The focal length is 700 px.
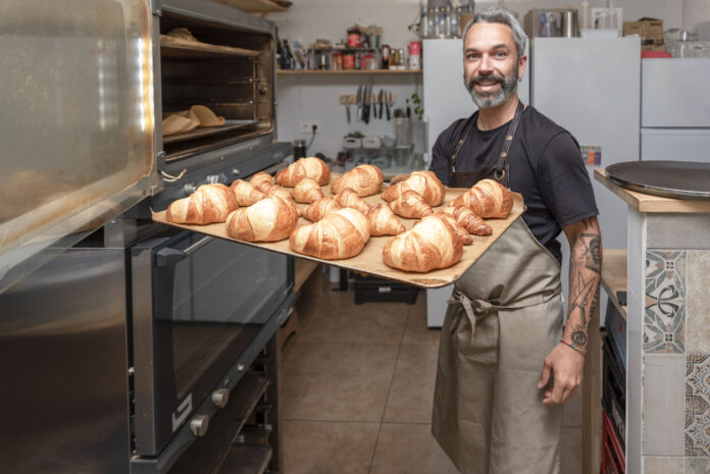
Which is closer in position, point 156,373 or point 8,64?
point 8,64

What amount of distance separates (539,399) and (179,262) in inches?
39.2

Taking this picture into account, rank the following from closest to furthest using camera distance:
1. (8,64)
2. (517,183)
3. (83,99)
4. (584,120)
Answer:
1. (8,64)
2. (83,99)
3. (517,183)
4. (584,120)

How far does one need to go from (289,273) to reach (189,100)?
0.70 metres

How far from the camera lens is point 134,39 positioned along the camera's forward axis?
1.25m

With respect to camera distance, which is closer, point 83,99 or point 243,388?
point 83,99

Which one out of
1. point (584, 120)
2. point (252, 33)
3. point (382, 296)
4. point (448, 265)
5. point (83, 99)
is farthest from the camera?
point (382, 296)

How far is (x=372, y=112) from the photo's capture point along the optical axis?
552 centimetres

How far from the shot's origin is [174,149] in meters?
1.92

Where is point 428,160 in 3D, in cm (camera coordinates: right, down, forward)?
(44, -45, 414)

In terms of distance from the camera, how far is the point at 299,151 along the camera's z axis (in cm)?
502

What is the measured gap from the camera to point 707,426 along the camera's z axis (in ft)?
5.21

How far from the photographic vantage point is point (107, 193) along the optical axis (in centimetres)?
107

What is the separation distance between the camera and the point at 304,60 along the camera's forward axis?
208 inches

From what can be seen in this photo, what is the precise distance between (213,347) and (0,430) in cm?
72

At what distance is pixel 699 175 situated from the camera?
1.65 metres

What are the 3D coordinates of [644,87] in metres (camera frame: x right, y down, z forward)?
(1.70, -0.88, 4.11)

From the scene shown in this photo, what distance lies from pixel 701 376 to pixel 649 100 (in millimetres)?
2933

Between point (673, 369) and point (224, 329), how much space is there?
110cm

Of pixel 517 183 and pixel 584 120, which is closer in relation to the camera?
pixel 517 183

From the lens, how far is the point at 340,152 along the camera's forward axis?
17.8ft

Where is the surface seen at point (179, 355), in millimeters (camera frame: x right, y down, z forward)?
(-385, 259, 1528)

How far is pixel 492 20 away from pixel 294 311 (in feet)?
8.93
